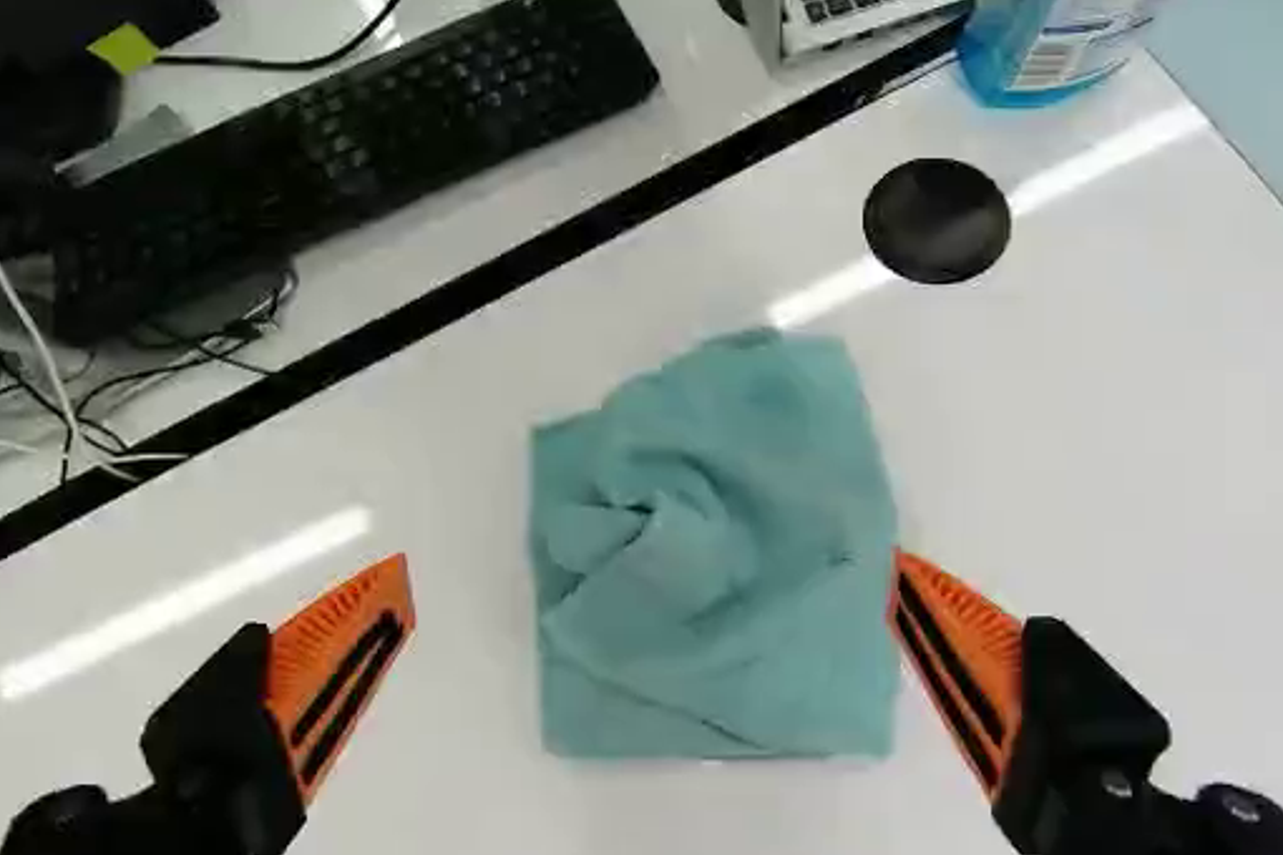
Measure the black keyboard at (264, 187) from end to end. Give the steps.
Physical size ≈ 42.8 cm
Opposite edges: (57, 280), (627, 26)
Size in the image = √((627 − 57)² + (280 − 26)²) = 624 px
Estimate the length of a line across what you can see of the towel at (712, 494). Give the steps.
Physical size ≈ 23.2 cm
Opposite edges: (710, 344), (716, 756)
Size in the image = √((716 − 710)² + (756 − 344)²) = 412 px
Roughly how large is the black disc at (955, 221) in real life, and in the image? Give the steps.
Physical size ≈ 9.0 cm
Opposite edges: (864, 221), (1010, 221)
Size in the image = 1010 − 864 = 146 px
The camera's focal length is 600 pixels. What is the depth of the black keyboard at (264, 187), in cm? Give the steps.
Distance = focal length × physical size ÷ size in the image = 600 × 42.8 ÷ 624 = 41.2 cm
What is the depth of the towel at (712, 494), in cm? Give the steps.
Distance = focal length × physical size ÷ size in the image = 600 × 23.2 ÷ 412 = 33.8 cm
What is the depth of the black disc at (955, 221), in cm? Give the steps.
Distance = focal length × physical size ÷ size in the image = 600 × 9.0 ÷ 146 = 37.0 cm
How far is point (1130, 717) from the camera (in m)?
0.10
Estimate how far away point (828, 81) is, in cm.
41.2
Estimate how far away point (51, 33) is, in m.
0.30
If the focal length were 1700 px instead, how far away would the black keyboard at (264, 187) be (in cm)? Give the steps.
Distance = focal length × physical size ÷ size in the image = 1700 × 42.8 ÷ 624 = 116.6 cm
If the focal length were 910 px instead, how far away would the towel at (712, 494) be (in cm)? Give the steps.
Distance = focal length × physical size ÷ size in the image = 910 × 23.2 ÷ 412 = 51.2 cm
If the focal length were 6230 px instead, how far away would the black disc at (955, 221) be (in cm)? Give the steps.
Distance = focal length × physical size ÷ size in the image = 6230 × 9.0 ÷ 146 = 384.0 cm
